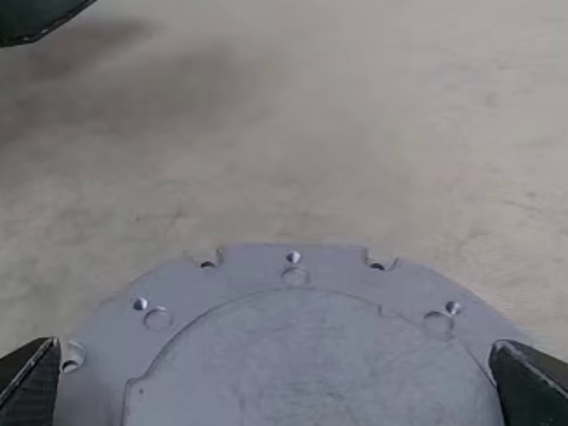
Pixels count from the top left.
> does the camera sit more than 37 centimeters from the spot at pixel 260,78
no
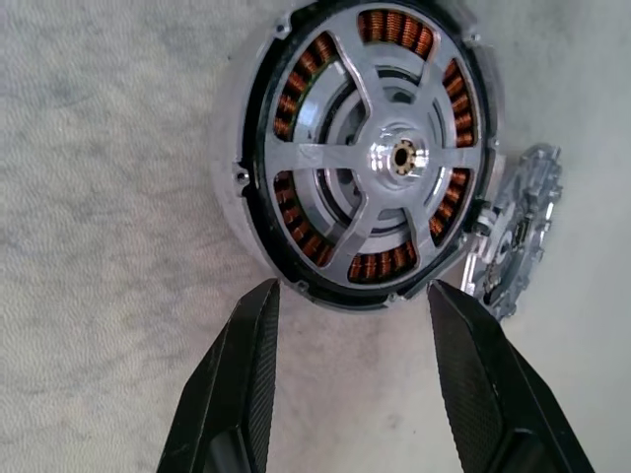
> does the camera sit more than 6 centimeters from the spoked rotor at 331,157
yes
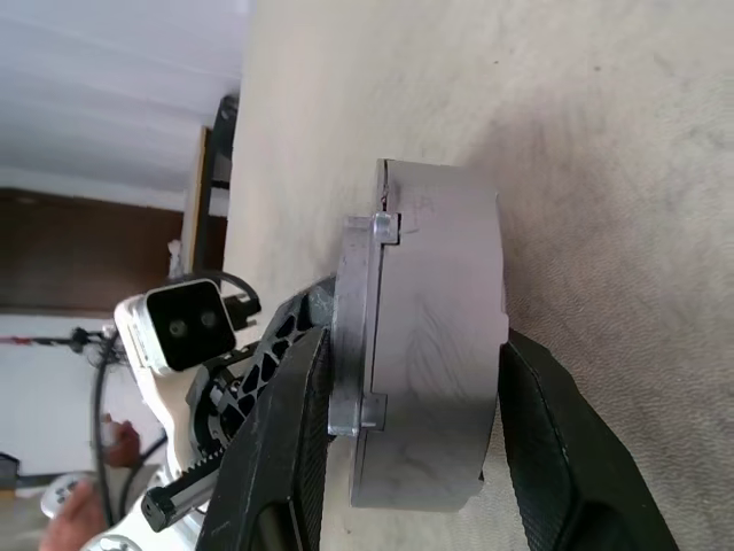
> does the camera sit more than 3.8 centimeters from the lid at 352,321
yes
